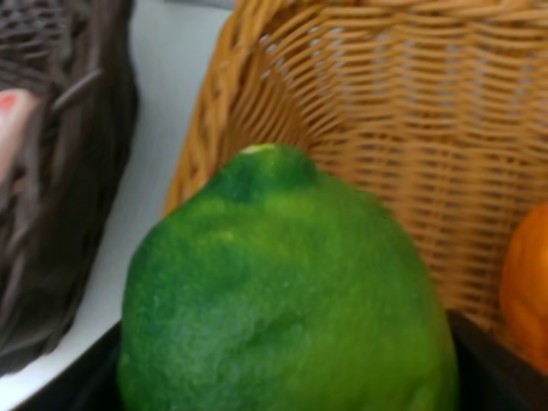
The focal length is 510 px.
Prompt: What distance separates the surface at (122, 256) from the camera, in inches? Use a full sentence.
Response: In camera coordinates, the surface at (122, 256) has a depth of 10 in.

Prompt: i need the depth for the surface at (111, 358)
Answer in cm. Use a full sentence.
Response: The range from the camera to the surface at (111, 358) is 10 cm.

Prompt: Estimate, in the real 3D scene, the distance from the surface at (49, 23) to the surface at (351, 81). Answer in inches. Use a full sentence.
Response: In the real scene, the surface at (49, 23) and the surface at (351, 81) are separated by 7 in, point to point.

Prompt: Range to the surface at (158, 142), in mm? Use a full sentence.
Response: The depth of the surface at (158, 142) is 263 mm.

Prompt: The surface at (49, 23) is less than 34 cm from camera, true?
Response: yep

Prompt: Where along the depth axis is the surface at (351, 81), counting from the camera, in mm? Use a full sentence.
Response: Seen from the camera, the surface at (351, 81) lies at a depth of 211 mm.

